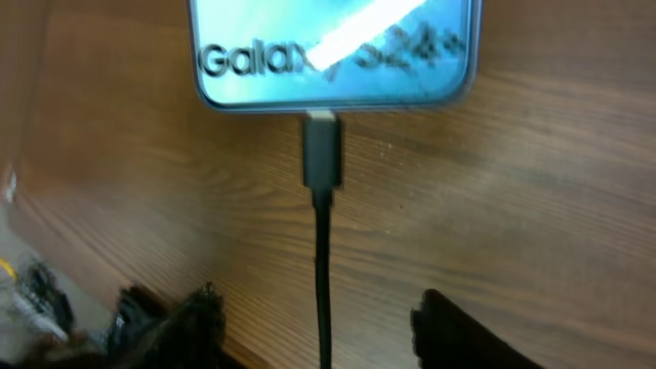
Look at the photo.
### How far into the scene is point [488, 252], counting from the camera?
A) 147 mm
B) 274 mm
B)

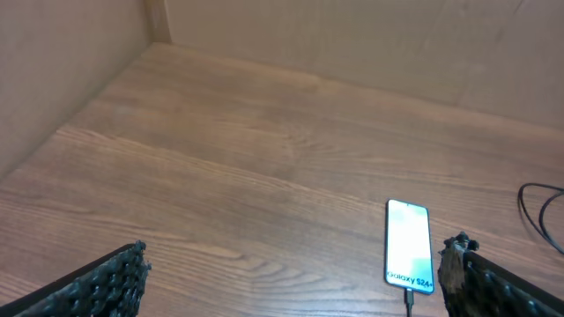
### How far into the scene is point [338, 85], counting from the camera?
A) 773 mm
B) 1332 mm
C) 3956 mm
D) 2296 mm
A)

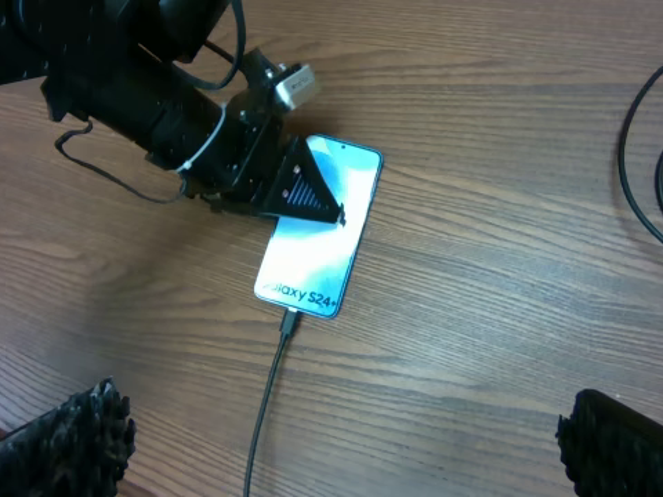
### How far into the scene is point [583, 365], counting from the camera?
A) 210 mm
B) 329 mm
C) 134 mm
B)

